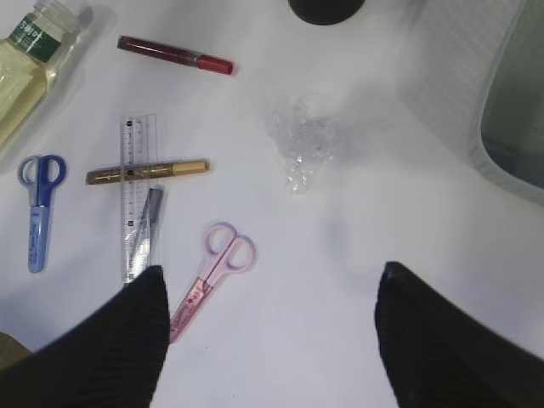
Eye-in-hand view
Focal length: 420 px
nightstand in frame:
No.
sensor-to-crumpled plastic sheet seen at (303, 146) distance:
0.39 m.
